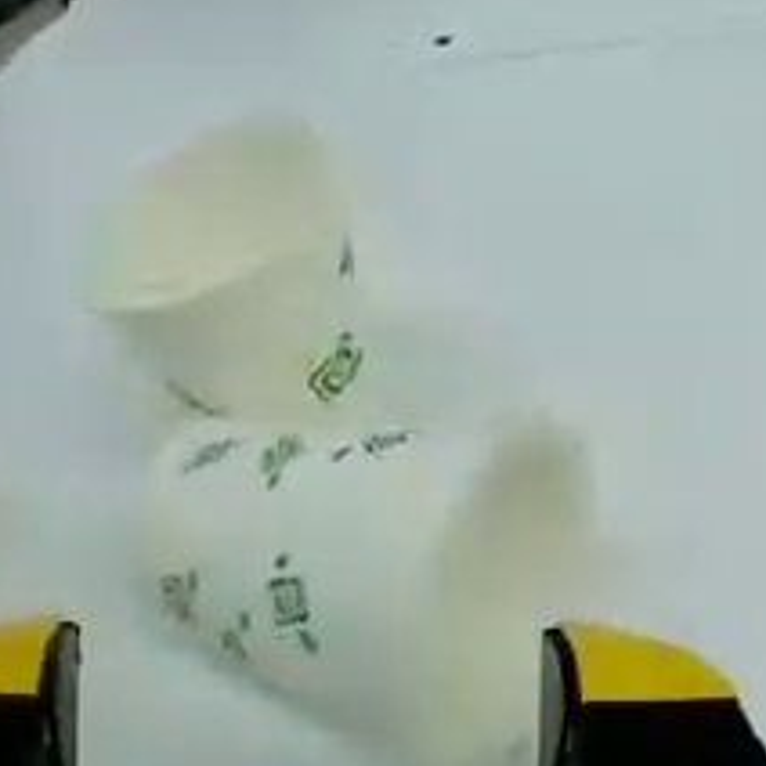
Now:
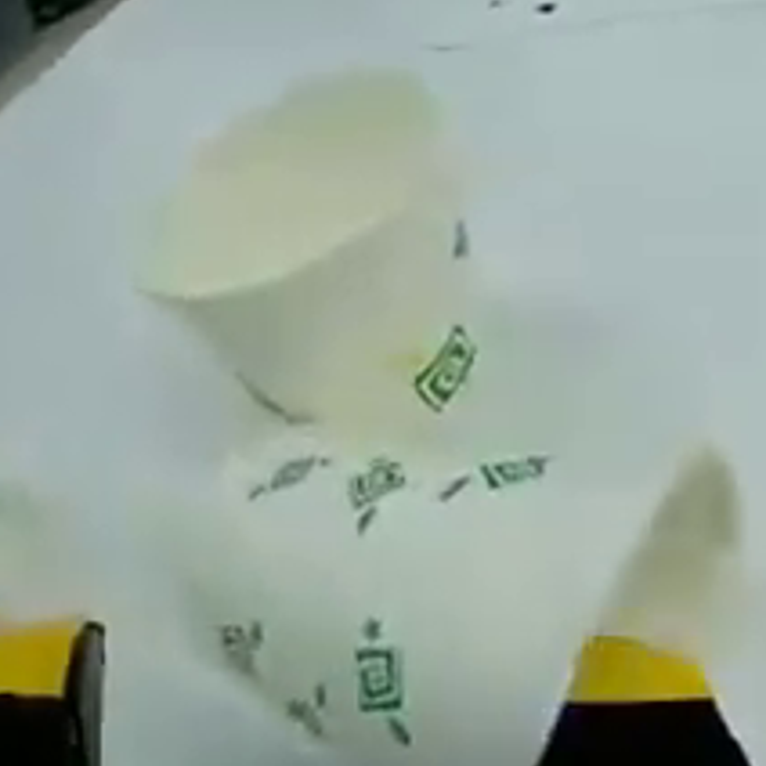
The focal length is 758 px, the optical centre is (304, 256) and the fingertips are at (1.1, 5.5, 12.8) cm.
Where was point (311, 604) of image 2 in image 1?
[233, 551]
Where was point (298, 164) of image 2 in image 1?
[214, 200]
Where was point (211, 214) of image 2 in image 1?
[138, 236]
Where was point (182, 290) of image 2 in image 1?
[115, 305]
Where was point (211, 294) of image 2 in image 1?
[140, 308]
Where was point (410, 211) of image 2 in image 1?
[308, 240]
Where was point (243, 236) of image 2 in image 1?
[168, 257]
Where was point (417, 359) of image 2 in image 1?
[311, 360]
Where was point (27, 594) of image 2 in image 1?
out of view
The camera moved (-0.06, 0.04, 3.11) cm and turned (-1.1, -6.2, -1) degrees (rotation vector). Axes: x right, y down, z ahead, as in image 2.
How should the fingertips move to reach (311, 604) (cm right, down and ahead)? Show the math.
Match in image 1: (233, 551)
Lens distortion: too large to triangulate
Depth ≈ 10.6 cm
Right of the camera ≈ 0.1 cm
Down from the camera ≈ 5.3 cm
From the fingertips = (right, down, depth) - fingertips = (0.1, 5.3, 10.6) - (1.1, 5.5, 12.8) = (-1.0, -0.2, -2.2) cm
Would closing now pinch that exact spot? yes
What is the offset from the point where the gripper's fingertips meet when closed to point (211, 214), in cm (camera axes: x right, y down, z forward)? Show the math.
Match in image 1: (138, 236)
Lens distortion: too large to triangulate
Depth ≈ 16.1 cm
Right of the camera = (x - centre x) · depth / focal length = (211 - 304) · 16.1 / 758 = -2.0 cm
Down from the camera = (y - centre y) · depth / focal length = (214 - 256) · 16.1 / 758 = -0.9 cm
From the fingertips = (right, down, depth) - fingertips = (-2.0, -0.9, 16.1) - (1.1, 5.5, 12.8) = (-3.1, -6.4, 3.3) cm
Would closing now pinch that exact spot? no
